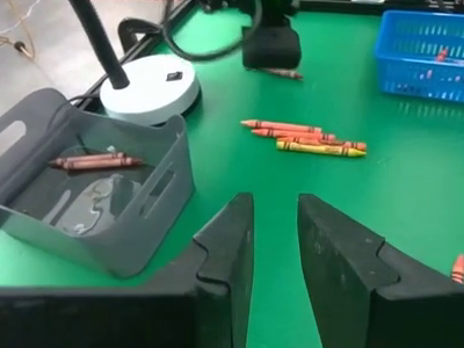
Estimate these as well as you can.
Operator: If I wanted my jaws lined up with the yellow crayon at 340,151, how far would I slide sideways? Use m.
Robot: Right by 0.090 m.
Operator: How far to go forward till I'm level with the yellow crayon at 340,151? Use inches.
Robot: 10.5 in.
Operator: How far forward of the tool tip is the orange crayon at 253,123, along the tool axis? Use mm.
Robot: 321 mm.
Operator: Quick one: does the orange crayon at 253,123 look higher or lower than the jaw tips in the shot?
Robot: Higher.
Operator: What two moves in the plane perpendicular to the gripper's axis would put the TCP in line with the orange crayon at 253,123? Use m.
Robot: Right by 0.001 m and down by 0.071 m.
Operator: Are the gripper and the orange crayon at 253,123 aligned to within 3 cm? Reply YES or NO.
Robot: NO.
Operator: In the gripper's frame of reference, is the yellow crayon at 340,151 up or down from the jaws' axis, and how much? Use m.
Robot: Down by 0.084 m.
